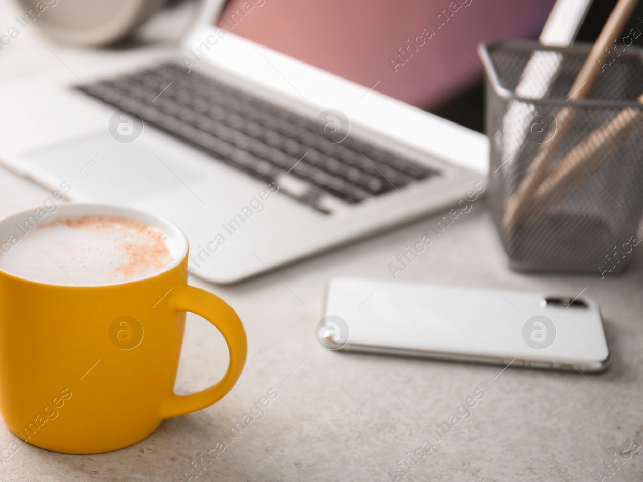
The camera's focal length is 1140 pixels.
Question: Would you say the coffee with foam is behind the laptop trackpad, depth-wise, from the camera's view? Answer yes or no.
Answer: No.

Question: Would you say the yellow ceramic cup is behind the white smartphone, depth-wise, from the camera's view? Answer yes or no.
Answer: No.

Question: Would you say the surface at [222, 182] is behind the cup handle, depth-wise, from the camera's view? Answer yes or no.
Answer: Yes.

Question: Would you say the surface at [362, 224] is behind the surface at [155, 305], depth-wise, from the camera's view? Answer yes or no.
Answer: Yes.

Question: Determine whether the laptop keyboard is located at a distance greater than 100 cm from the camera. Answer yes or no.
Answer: No.

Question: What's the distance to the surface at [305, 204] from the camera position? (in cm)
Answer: Roughly 67.4 cm.

